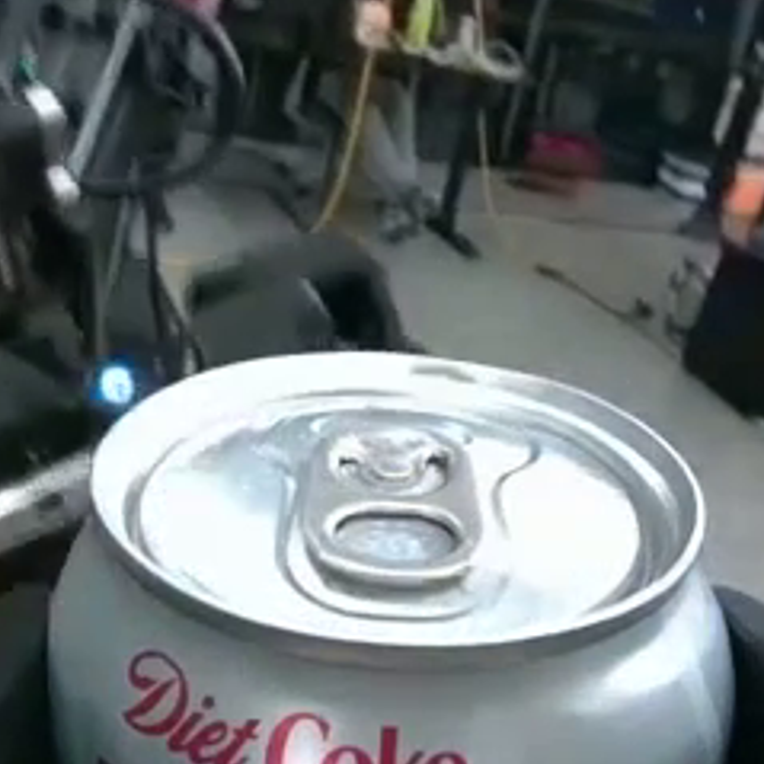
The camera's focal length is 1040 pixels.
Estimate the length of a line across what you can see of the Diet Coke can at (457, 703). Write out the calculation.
Physical size ≈ 5.6 cm
Edge pixels: (55, 703), (730, 703)
Apparent size = 730 − 55 = 675 px
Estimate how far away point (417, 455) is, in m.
0.093
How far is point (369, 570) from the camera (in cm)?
7.9
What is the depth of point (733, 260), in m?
3.298
